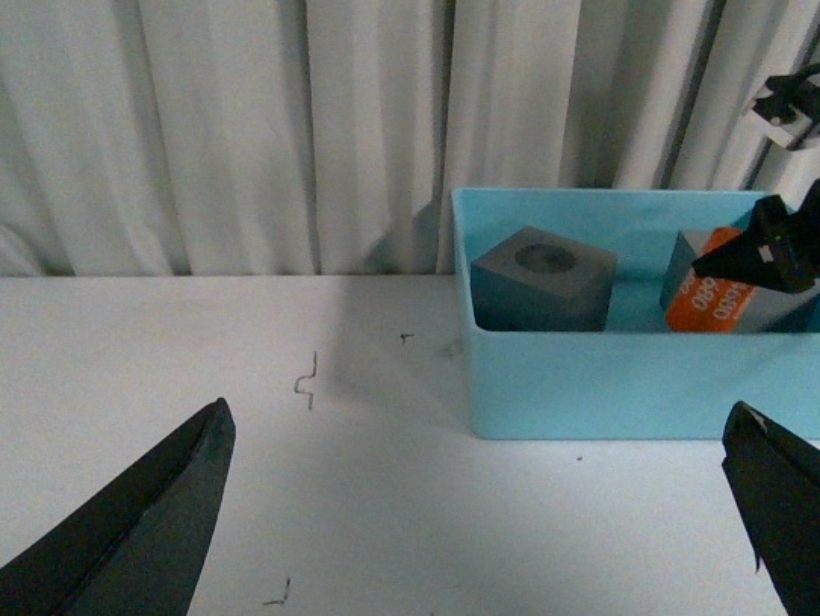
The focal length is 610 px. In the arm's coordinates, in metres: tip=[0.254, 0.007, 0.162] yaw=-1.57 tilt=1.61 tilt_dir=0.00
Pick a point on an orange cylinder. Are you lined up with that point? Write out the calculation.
Orange cylinder: at (719, 301)
Where the gripper would land if lowered straight down: below the picture
Offset right in the picture ~ 0.232 m
Offset up in the picture ~ 0.315 m
Picture right, in the arm's axes = (cos(yaw), sin(yaw)) = (cos(-1.57), sin(-1.57)) = (0.001, -1.000)
Picture up, in the arm's axes = (-sin(yaw), cos(yaw)) = (1.000, 0.001)
Move = offset right * picture right + offset up * picture up = 0.232 * (0.001, -1.000) + 0.315 * (1.000, 0.001) = (0.315, -0.232) m
New position = tip + move = (0.254, 0.007) + (0.315, -0.232) = (0.569, -0.225) m
Length of the move = sqrt(0.315**2 + (-0.232)**2) = 0.391 m
Lined up (within 0.02 m)? 0.391 >= 0.02, so no
